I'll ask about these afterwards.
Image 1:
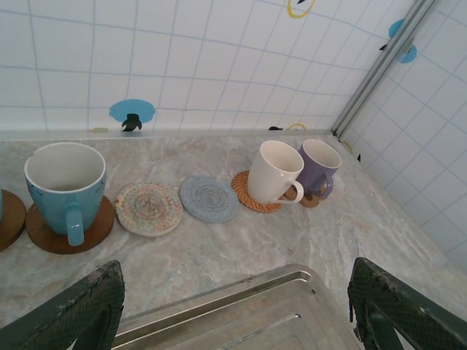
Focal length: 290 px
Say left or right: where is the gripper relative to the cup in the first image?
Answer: right
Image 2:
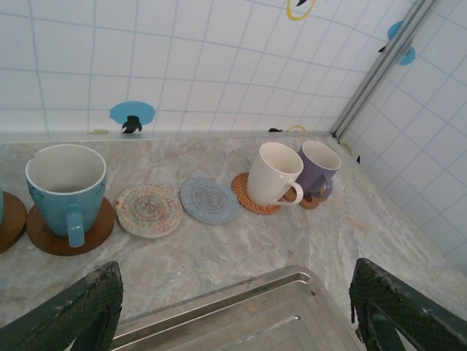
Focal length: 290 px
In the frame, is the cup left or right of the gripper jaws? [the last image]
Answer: left
